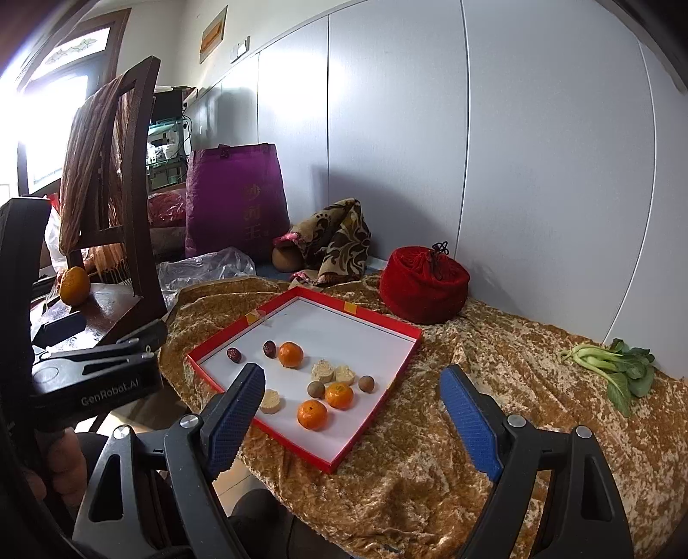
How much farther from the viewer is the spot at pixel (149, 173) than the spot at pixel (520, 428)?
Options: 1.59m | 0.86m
0.86m
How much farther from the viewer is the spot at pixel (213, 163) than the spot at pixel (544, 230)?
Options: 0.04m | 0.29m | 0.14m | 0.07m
0.07m
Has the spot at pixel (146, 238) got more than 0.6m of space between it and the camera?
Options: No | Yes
No
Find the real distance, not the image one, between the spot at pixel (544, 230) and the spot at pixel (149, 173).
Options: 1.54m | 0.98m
1.54m
